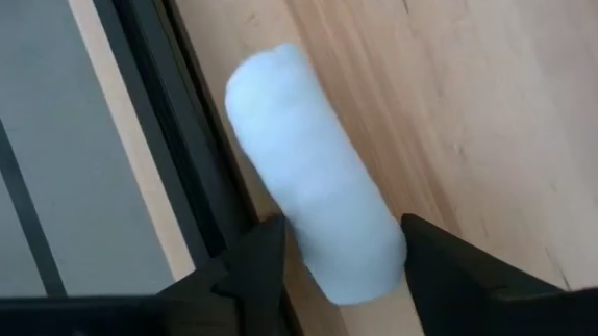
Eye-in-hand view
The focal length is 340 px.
- Can you estimate how long the white roll at (x=314, y=220) is, in mm?
- 77 millimeters.
- Can I get the width of the white roll at (x=314, y=220), in mm?
- 27 millimeters.
- What's the distance from my viewpoint to the wooden table at (x=473, y=120), in mm?
- 111 millimeters.
